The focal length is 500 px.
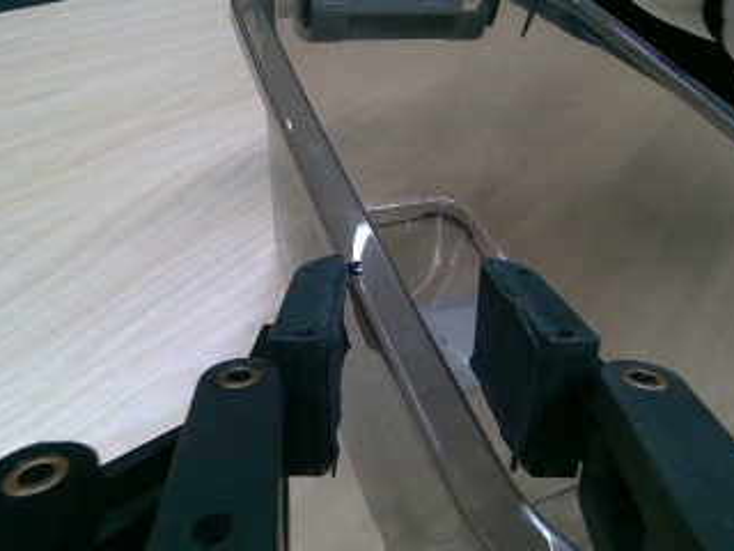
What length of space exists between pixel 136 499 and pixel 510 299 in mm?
63

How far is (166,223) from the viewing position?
0.273 m

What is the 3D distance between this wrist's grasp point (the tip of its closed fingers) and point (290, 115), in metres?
0.060

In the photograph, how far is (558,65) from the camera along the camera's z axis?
24.4 centimetres

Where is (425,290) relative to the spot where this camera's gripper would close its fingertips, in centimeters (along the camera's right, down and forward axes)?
(2.2, 0.1, 16.0)

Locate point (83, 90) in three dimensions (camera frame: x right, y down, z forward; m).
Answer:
(-0.191, -0.125, 0.336)

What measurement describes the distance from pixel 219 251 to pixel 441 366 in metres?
0.209

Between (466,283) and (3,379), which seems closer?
(3,379)

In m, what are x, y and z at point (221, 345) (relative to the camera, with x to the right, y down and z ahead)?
(-0.068, 0.033, 0.233)

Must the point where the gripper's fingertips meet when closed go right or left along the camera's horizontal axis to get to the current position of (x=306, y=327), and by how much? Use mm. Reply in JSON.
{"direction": "left", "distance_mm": 20}

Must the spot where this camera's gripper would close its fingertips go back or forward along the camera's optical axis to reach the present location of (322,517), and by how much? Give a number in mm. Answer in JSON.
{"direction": "forward", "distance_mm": 80}

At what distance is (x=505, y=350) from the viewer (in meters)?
0.087

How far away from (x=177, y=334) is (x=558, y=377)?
0.198 metres

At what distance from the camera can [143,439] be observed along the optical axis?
20.1cm

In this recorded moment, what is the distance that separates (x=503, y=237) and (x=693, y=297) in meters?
0.111

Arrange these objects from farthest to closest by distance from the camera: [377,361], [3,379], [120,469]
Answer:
[3,379] → [377,361] → [120,469]

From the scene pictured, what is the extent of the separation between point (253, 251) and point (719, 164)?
0.218 metres

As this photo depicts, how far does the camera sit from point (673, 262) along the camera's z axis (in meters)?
0.221

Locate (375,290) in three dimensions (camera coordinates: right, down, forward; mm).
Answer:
(2, 3, 90)

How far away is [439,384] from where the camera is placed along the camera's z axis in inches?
3.13

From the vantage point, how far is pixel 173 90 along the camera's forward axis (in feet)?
1.150

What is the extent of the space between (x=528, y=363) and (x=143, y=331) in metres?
0.201

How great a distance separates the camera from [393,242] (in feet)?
0.963

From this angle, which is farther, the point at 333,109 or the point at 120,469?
the point at 333,109

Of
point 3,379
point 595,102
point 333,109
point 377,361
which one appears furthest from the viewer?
point 333,109

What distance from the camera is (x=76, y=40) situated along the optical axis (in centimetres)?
37.2

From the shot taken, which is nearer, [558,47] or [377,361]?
[377,361]
